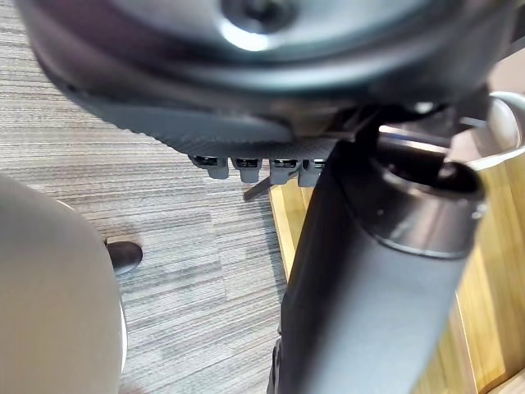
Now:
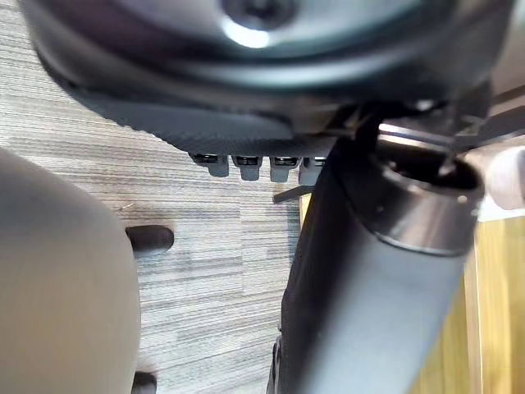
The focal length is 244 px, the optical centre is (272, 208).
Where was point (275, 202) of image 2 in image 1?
[246, 199]
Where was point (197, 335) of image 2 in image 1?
[183, 349]
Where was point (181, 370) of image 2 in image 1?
[172, 389]
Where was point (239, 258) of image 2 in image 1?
[217, 263]
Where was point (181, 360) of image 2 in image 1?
[170, 379]
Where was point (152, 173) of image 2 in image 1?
[108, 188]
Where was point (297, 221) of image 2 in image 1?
[271, 216]
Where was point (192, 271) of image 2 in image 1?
[168, 284]
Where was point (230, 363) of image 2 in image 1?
[224, 372]
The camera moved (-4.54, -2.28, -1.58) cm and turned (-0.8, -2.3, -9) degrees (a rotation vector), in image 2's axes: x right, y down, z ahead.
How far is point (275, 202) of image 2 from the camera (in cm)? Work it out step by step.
Same point in image 1: (246, 199)
Lens distortion: small
Corrected for the turn = (246, 199) rotated by (0.8, 2.3, 9) degrees = (258, 192)
Parallax in x = 258 − 275 = -17 px
Pixels from centre = 258 − 272 = -14 px
Depth = (focal length × move right − pixels from centre × move ahead) ÷ parallax = (244 × (-4.54) − (-14) × (-1.58)) ÷ (-17) = (-1107.76 − 22.12) ÷ (-17) = -1129.88 ÷ (-17) = 66.5 cm
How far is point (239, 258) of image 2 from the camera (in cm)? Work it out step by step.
Same point in image 1: (217, 263)
Lens distortion: small
Corrected for the turn = (217, 263) rotated by (0.8, 2.3, 9) degrees = (220, 251)
Parallax in x = 220 − 239 = -19 px
Pixels from centre = 220 − 272 = -52 px
Depth = (focal length × move right − pixels from centre × move ahead) ÷ parallax = (244 × (-4.54) − (-52) × (-1.58)) ÷ (-19) = (-1107.76 − 82.16) ÷ (-19) = -1189.92 ÷ (-19) = 62.6 cm
